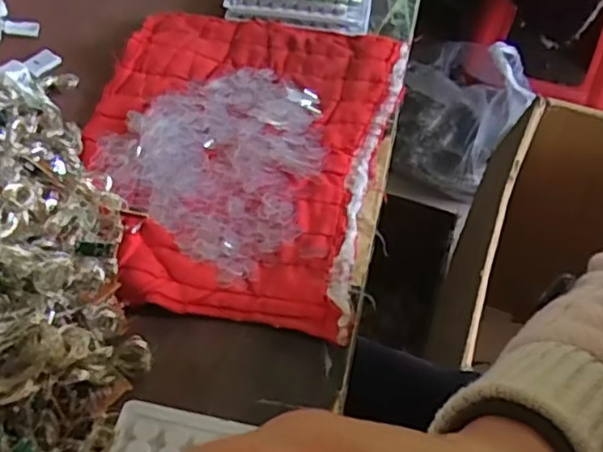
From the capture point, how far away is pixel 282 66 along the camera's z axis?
54.4 centimetres

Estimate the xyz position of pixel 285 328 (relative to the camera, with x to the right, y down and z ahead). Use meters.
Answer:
(-0.010, 0.061, 0.388)

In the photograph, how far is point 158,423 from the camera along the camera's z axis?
33.5 cm

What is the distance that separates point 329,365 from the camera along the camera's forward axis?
376 mm

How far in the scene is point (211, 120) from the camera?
0.49m

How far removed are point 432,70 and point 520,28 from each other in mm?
209

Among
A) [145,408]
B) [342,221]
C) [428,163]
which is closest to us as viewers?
[145,408]

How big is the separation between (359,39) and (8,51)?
0.31m

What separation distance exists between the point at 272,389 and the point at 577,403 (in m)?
0.17

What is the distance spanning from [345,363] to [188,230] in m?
0.13

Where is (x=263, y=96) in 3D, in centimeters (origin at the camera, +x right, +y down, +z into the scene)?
(-3.0, -10.3, 51.3)

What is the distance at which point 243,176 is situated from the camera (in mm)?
459

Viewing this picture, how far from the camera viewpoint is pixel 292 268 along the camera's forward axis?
0.41 metres

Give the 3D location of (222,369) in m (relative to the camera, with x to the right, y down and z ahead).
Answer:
(-0.046, 0.083, 0.373)

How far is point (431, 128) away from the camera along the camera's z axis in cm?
144.0

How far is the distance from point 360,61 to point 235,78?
0.353 feet

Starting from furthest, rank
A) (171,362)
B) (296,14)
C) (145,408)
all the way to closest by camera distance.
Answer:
(296,14)
(171,362)
(145,408)

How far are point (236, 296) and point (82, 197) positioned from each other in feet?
0.39

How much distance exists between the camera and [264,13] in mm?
582

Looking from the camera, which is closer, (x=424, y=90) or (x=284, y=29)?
(x=284, y=29)

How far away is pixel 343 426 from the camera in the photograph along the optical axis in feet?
0.66

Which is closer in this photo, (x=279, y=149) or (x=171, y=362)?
(x=171, y=362)

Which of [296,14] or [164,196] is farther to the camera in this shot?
[296,14]
